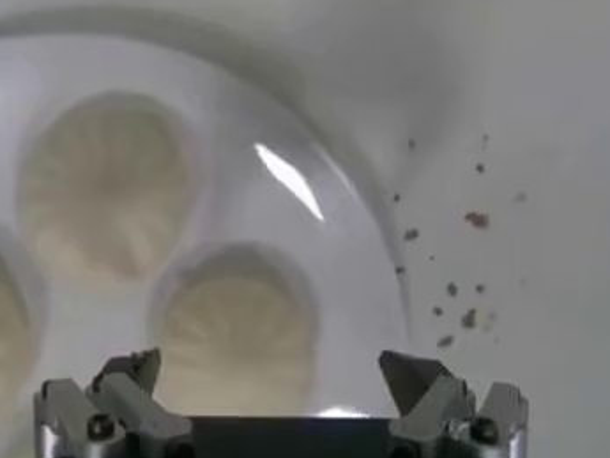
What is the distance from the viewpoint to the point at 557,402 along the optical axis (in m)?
0.349

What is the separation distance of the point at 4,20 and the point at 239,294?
0.173m

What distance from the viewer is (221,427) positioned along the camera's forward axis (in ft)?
0.529

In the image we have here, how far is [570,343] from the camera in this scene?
349 millimetres

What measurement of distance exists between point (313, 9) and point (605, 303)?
0.236 meters

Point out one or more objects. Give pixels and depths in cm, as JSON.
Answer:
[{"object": "baozi", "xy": [237, 331], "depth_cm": 29.2}]

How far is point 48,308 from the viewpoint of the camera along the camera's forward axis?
0.264 metres

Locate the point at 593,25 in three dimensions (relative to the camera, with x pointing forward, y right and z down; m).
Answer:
(0.344, 0.162, -0.115)

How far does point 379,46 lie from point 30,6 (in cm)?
17.6

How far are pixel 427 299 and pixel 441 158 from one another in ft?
0.253

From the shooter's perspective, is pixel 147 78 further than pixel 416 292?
No

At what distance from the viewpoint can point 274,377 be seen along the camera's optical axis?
29.7 cm

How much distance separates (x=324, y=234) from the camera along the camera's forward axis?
0.295 meters

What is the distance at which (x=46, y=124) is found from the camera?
0.250 meters

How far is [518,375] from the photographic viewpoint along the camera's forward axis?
34.1 cm

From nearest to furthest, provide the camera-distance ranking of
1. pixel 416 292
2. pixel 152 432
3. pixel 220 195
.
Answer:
1. pixel 152 432
2. pixel 220 195
3. pixel 416 292

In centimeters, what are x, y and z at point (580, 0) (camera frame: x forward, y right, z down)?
(34.2, 15.4, -12.9)

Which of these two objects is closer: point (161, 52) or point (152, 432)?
point (152, 432)
